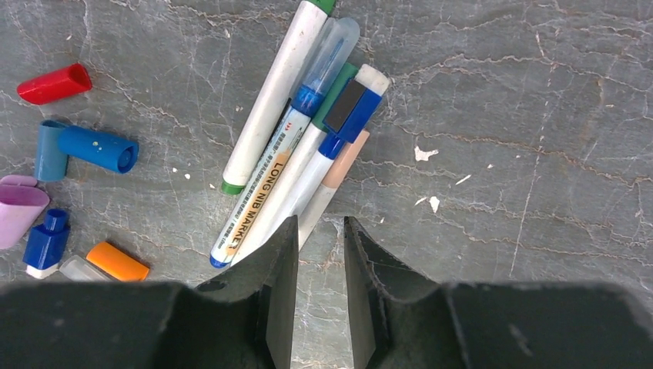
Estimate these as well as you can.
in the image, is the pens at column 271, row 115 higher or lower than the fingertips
higher

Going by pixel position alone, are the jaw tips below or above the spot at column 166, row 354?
above

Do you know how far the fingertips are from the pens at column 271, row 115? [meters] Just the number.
0.053

